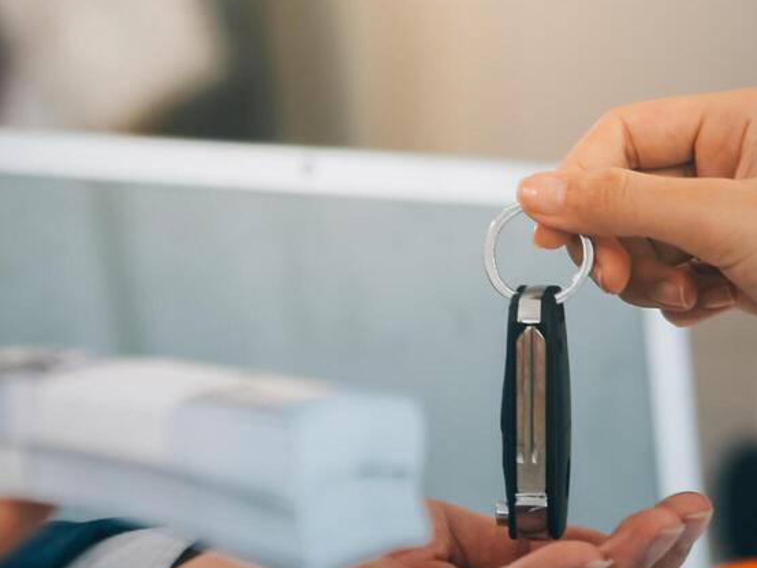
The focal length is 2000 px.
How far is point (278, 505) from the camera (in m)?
0.442
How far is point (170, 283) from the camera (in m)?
0.609
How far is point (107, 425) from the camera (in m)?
0.449
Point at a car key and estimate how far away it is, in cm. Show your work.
Pixel: (534, 399)
Edge pixels: (514, 205), (539, 538)
Size in the image = √((539 − 514)² + (538 − 205)²) = 334 px
Real size ≈ 9.9 cm
Depth = focal length × real size / size in the image = 2000 × 9.9 / 334 = 59.3 cm
